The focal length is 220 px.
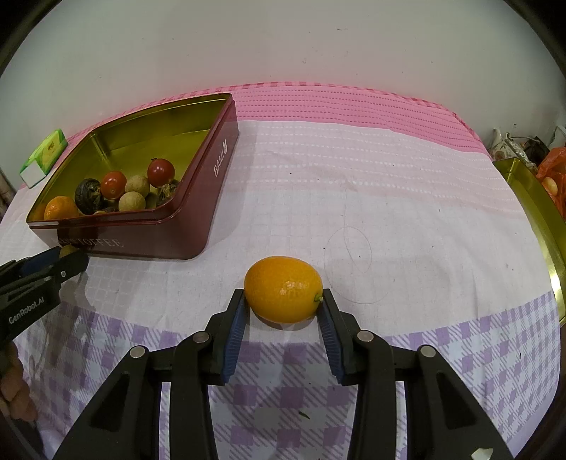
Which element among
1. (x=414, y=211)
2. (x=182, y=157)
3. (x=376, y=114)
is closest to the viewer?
(x=414, y=211)

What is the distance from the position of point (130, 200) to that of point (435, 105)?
0.523m

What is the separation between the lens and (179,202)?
0.362ft

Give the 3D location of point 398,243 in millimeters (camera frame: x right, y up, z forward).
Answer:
(87, -2, 145)

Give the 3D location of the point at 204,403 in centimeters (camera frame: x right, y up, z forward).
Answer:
(-2.2, -4.7, 4.7)

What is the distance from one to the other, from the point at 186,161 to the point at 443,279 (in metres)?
0.256

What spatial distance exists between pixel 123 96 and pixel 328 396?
1.912 ft

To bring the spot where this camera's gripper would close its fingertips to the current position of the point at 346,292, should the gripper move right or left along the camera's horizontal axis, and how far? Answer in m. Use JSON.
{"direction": "right", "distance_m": 0.039}

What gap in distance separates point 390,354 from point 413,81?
471 mm

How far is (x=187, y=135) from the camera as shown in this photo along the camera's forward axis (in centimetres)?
23.3

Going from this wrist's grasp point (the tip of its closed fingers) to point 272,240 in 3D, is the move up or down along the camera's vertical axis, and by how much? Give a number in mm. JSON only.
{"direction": "up", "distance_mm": 36}

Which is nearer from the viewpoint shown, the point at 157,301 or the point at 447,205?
the point at 157,301

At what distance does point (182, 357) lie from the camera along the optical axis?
62 millimetres

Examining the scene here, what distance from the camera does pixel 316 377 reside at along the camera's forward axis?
3.98 inches

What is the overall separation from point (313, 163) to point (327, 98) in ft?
0.610

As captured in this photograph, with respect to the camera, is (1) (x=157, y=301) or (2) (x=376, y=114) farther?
(2) (x=376, y=114)

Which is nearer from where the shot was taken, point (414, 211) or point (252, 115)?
point (414, 211)

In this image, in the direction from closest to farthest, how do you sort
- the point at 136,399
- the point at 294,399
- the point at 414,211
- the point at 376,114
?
1. the point at 136,399
2. the point at 294,399
3. the point at 414,211
4. the point at 376,114

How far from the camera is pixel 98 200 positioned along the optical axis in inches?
6.32

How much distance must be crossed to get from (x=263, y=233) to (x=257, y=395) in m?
0.105

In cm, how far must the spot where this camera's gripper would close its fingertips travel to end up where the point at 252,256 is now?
3.5

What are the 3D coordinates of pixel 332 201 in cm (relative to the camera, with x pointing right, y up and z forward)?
(4.1, 3.1, 16.7)

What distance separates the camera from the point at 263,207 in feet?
0.539

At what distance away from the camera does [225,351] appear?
0.230 feet

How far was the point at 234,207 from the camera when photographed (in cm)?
16.5

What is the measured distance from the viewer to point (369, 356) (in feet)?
0.207

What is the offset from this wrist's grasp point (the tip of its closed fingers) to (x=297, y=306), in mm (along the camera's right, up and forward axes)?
(7, 6, -32)
